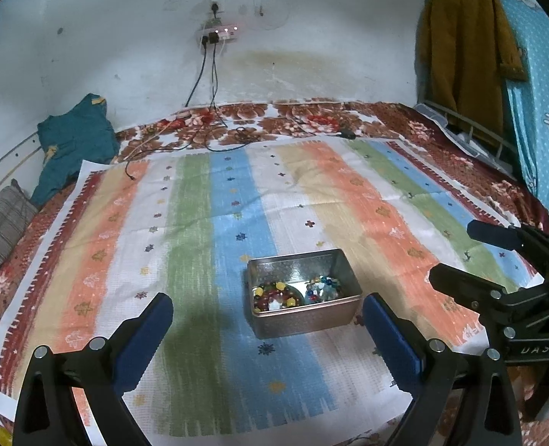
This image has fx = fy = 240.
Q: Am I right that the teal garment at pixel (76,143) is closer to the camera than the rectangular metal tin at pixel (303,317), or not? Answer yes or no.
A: No.
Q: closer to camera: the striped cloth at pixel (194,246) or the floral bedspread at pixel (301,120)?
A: Out of the striped cloth at pixel (194,246) and the floral bedspread at pixel (301,120), closest to the camera is the striped cloth.
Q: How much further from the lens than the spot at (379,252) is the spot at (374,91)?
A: The distance from the camera to the spot at (374,91) exceeds that to the spot at (379,252) by 65.3 centimetres.
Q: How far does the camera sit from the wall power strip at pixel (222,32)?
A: The range from the camera to the wall power strip at pixel (222,32) is 73.1 centimetres.
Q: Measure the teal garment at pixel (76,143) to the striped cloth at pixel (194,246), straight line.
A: The striped cloth at pixel (194,246) lies at a distance from the teal garment at pixel (76,143) of about 76.6 centimetres.
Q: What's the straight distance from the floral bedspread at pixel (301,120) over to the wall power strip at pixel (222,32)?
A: From the floral bedspread at pixel (301,120) to the wall power strip at pixel (222,32) it is 53.1 centimetres.
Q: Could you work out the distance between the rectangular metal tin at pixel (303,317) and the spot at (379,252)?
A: The spot at (379,252) lies at a distance from the rectangular metal tin at pixel (303,317) of about 22.7 centimetres.
